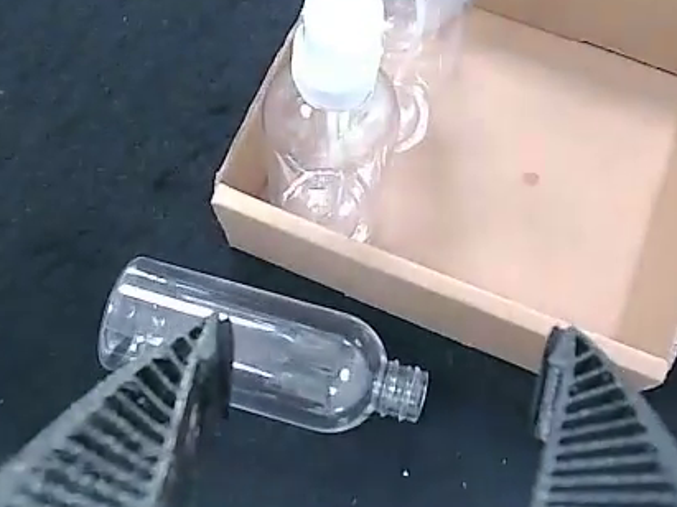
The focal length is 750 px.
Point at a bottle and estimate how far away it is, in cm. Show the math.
Location: (261, 362)
Opposite edges: (106, 306), (424, 400)
Size in the image = sqrt((424 - 106)^2 + (400 - 306)^2) = 332 px
Physical size: about 11.4 cm
Depth = focal length * physical size / size in the image = 750 * 11.4 / 332 = 25.8 cm
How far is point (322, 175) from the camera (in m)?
0.240
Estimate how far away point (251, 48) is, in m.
0.324
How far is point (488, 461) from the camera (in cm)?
26.6
